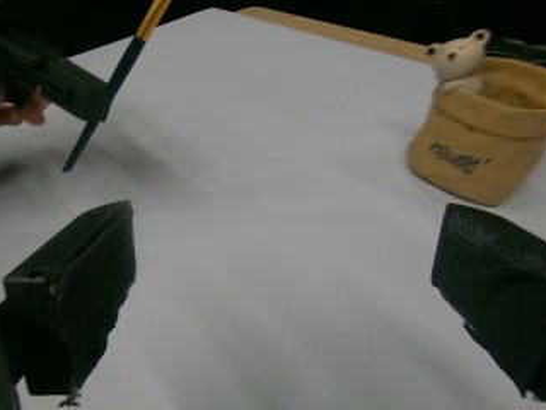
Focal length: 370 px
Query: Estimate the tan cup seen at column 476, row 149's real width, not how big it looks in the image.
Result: approximately 7.5 centimeters
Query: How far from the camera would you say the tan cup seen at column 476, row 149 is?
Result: approximately 23.7 centimeters
